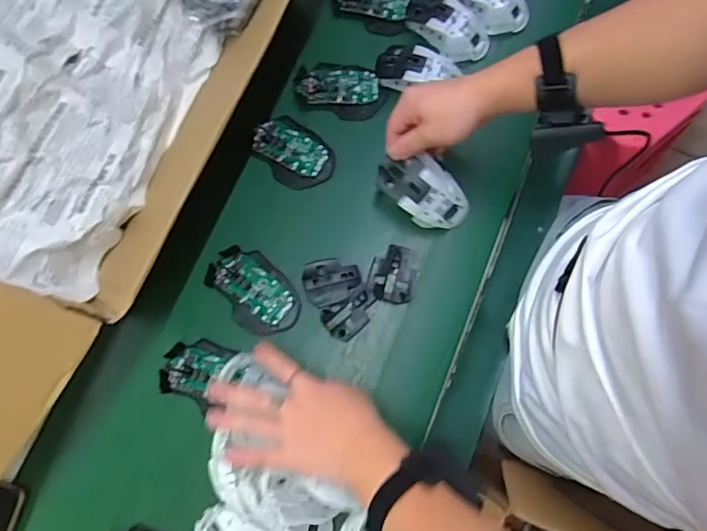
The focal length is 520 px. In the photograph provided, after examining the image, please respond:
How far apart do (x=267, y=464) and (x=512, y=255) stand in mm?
356

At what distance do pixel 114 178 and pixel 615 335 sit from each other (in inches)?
18.82

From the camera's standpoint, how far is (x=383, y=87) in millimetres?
657

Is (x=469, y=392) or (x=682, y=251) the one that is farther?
(x=469, y=392)

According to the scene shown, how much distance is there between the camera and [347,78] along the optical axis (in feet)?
2.176

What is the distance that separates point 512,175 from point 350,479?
0.426 meters

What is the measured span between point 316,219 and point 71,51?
311 mm

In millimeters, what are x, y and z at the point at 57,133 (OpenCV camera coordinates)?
(-277, -124, 509)

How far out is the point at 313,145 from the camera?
647 mm

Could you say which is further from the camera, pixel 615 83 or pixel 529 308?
pixel 529 308

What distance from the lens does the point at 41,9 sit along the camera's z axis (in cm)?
50.6

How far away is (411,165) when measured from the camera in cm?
57.9

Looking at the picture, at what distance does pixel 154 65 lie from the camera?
57.0cm

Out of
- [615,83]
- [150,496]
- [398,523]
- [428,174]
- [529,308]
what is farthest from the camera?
[150,496]

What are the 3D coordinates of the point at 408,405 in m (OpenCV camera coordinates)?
(0.062, 0.157, 0.577)

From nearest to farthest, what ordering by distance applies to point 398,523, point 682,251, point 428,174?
point 682,251 < point 398,523 < point 428,174

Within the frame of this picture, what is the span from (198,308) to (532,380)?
17.20 inches

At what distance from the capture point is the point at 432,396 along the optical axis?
22.86 inches

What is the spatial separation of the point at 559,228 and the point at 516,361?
174 mm

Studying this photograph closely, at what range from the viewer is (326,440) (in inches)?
18.24

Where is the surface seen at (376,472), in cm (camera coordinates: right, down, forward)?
(1.9, 17.1, 42.8)

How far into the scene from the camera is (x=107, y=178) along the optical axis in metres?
0.534

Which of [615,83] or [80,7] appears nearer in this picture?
[615,83]
